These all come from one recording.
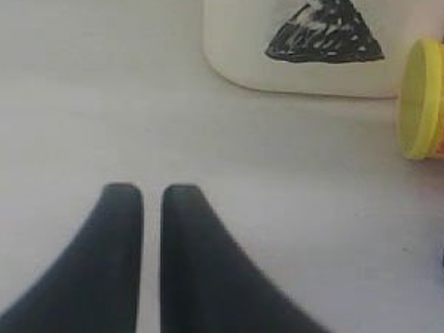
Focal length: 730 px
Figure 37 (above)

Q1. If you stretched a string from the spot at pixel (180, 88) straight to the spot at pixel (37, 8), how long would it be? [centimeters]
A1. The direct distance between the spot at pixel (180, 88) and the spot at pixel (37, 8) works out to 16.1 cm.

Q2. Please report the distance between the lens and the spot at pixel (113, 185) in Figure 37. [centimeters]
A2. The depth of the spot at pixel (113, 185) in Figure 37 is 41.0 cm.

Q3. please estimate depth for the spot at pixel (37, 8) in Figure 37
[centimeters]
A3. The distance between the lens and the spot at pixel (37, 8) in Figure 37 is 57.2 cm.

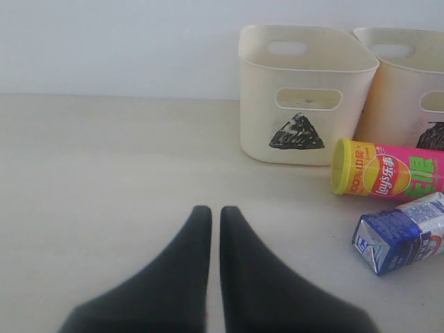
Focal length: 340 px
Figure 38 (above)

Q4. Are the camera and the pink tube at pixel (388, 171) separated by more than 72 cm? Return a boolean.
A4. false

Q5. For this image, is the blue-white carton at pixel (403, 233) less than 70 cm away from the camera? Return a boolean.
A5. true

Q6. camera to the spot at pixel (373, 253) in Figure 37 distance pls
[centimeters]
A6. The camera depth at the spot at pixel (373, 253) in Figure 37 is 39.2 cm.

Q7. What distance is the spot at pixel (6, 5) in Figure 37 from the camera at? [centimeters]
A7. The z-distance from the camera to the spot at pixel (6, 5) in Figure 37 is 57.3 cm.

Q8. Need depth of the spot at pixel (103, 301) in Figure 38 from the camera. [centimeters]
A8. Measured from the camera, the spot at pixel (103, 301) in Figure 38 is 6.0 cm away.

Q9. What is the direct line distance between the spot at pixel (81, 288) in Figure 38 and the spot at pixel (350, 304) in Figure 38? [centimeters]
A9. The straight-line distance between the spot at pixel (81, 288) in Figure 38 and the spot at pixel (350, 304) in Figure 38 is 24.4 cm.

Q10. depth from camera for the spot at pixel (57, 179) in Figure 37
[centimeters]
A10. The spot at pixel (57, 179) in Figure 37 is at a depth of 41.6 cm.

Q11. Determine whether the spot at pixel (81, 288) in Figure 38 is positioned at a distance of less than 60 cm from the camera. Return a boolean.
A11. true

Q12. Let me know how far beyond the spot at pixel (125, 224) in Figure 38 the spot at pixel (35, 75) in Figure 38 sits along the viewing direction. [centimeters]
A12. The depth of the spot at pixel (35, 75) in Figure 38 exceeds that of the spot at pixel (125, 224) in Figure 38 by 28.0 cm.

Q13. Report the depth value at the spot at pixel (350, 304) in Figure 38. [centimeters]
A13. The spot at pixel (350, 304) in Figure 38 is at a depth of 30.9 cm.

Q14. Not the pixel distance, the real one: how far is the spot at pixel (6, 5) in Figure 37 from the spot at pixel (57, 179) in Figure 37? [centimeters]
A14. A string stretched from the spot at pixel (6, 5) in Figure 37 to the spot at pixel (57, 179) in Figure 37 would measure 22.4 cm.

